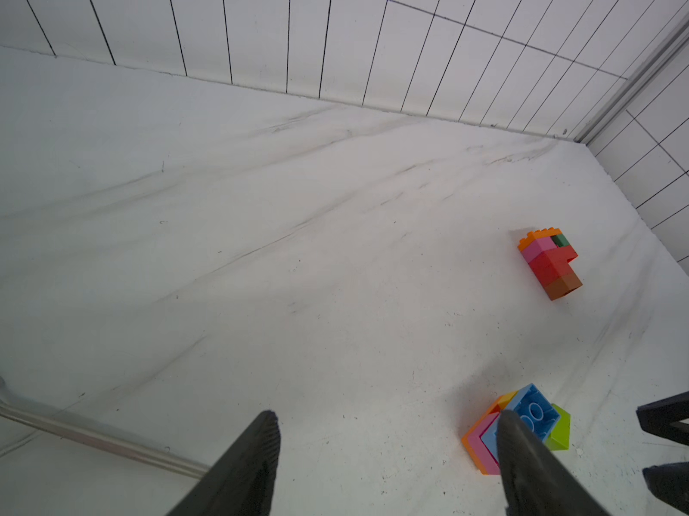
Which is farther away in this picture, point (x=199, y=138) or point (x=457, y=494)? point (x=199, y=138)
Compute the norm of the vector from point (x=199, y=138) to point (x=158, y=439). ~28.8 cm
Let me know the depth of point (x=158, y=439). ~21.7 cm
Point (x=374, y=176) closer than 50 cm to the lens? yes
Which sits closer to the camera, point (x=133, y=328) or point (x=324, y=240), in this frame? point (x=133, y=328)
Say the depth of point (x=386, y=302). ~30.4 cm
